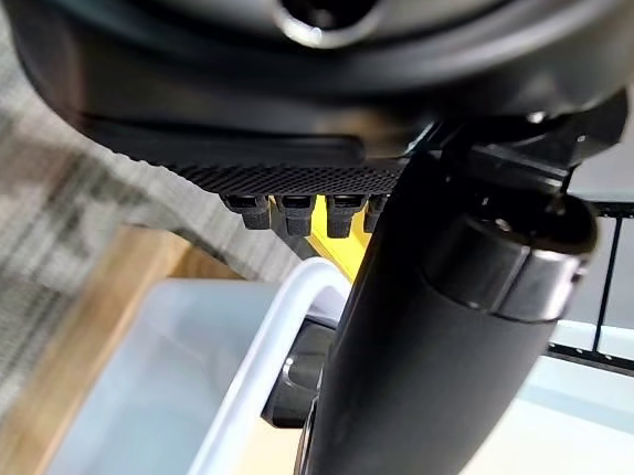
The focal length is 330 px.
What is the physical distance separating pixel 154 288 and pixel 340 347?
1.517 ft

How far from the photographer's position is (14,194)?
516 mm

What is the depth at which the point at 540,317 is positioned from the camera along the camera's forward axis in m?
0.055

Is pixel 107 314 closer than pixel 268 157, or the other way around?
pixel 268 157

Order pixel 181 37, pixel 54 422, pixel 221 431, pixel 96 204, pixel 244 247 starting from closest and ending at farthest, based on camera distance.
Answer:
pixel 181 37, pixel 221 431, pixel 54 422, pixel 96 204, pixel 244 247

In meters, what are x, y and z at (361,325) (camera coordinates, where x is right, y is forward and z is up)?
(0.009, 0.064, -0.018)

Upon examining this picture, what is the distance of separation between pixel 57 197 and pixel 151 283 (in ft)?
0.774

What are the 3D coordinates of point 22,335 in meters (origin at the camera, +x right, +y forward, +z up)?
(-0.476, 0.538, -0.159)

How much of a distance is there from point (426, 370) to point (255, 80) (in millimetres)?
56

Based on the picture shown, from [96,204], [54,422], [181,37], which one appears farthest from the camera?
[96,204]

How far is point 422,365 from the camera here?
2.34 inches

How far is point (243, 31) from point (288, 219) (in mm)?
119

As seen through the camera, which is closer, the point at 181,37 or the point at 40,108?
the point at 181,37

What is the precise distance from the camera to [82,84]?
0.051 m

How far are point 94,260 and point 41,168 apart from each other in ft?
0.541

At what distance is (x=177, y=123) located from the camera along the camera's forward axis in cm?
5.5

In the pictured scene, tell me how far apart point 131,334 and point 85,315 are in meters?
0.159

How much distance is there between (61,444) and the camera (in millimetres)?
394

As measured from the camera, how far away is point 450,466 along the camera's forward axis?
0.070 metres

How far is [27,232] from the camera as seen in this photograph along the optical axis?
53.2 cm

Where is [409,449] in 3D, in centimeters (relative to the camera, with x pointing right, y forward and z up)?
(2.0, 6.8, -4.5)

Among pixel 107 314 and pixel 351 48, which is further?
pixel 107 314

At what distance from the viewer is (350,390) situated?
0.067 m
